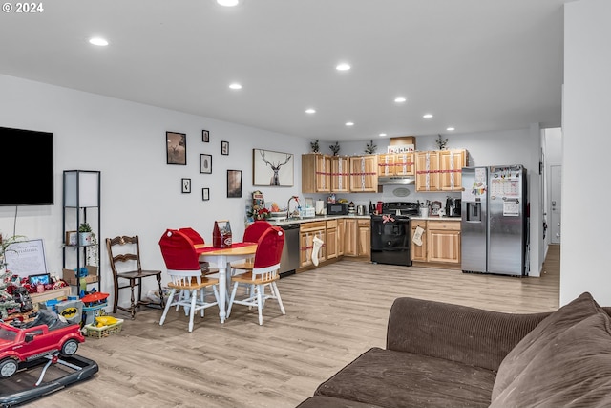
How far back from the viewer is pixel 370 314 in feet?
16.1

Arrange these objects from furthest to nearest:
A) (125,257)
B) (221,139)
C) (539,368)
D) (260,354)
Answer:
(221,139), (125,257), (260,354), (539,368)

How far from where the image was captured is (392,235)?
27.3ft

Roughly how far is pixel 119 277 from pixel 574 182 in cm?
468

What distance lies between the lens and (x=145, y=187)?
17.9ft

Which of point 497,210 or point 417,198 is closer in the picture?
point 497,210

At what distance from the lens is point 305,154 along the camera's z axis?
28.7 ft

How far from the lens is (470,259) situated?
7.49 meters

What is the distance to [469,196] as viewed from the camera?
24.5 feet

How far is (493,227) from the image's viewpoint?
7277 millimetres

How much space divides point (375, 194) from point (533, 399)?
818 cm

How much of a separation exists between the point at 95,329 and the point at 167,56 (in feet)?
8.72

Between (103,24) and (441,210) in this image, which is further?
(441,210)

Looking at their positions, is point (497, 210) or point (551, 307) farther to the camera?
point (497, 210)

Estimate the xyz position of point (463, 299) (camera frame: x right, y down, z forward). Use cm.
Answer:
(207, 125, 561)

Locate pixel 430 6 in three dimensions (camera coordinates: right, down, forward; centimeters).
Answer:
(77, -123, 266)

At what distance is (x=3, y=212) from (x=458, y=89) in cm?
483

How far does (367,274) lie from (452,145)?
313 centimetres

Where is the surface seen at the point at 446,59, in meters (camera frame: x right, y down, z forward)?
(1.22, -1.25, 3.71)

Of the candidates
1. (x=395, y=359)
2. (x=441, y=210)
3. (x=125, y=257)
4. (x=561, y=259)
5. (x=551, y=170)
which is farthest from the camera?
(x=551, y=170)

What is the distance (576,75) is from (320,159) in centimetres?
636

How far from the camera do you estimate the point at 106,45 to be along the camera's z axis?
3.30m

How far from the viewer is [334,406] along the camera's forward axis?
1.78 m
